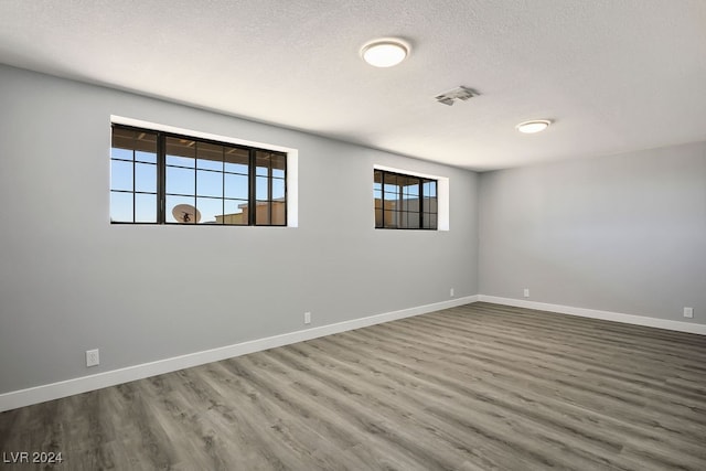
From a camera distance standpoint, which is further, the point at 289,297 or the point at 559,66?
the point at 289,297

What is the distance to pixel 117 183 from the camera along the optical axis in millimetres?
3240

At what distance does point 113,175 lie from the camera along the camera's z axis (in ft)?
10.6

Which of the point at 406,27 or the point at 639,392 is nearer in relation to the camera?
the point at 406,27

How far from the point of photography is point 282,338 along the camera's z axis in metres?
4.14

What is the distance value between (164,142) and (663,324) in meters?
6.54

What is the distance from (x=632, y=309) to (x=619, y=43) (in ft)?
14.4

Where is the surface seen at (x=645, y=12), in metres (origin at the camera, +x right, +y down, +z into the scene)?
(1.61, -1.22, 2.02)

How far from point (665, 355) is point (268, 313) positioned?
13.7 feet

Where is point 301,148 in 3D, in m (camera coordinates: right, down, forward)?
(-0.61, -1.03, 4.35)

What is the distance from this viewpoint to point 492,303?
6730 mm

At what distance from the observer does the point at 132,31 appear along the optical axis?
2.23m

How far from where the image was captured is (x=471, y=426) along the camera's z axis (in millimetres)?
2367

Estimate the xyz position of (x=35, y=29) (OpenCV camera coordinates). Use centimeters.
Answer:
(-190, -123, 220)

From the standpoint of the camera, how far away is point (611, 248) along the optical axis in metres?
5.46

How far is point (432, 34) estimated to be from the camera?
2.26 m

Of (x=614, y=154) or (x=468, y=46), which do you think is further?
(x=614, y=154)

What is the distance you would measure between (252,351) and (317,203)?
1837 mm

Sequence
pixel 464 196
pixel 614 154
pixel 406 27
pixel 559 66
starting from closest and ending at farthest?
pixel 406 27 → pixel 559 66 → pixel 614 154 → pixel 464 196

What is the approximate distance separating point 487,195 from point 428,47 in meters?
4.97

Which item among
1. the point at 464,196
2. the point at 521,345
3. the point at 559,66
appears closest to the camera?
the point at 559,66

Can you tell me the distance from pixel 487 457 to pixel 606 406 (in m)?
1.23

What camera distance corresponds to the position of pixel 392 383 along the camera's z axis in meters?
3.07
